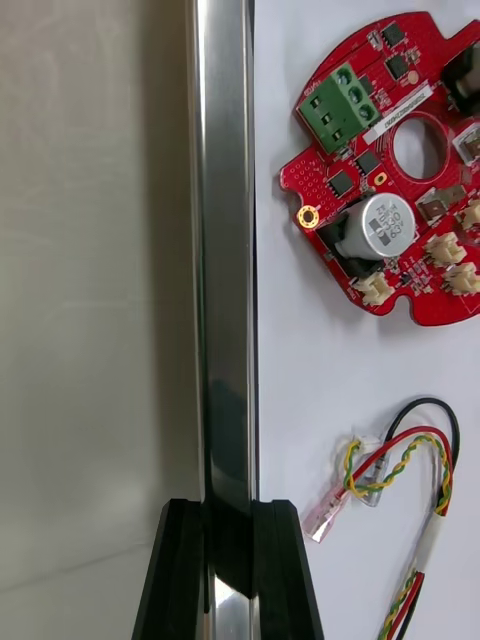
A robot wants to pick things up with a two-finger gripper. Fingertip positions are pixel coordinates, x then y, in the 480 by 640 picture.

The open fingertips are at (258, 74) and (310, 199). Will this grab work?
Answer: No

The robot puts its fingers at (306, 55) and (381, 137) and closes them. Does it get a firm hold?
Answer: Yes

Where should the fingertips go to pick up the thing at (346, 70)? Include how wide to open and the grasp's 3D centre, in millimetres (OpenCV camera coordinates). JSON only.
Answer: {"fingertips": [[310, 48], [361, 169]], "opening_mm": 42, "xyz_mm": [36, -70, 132]}

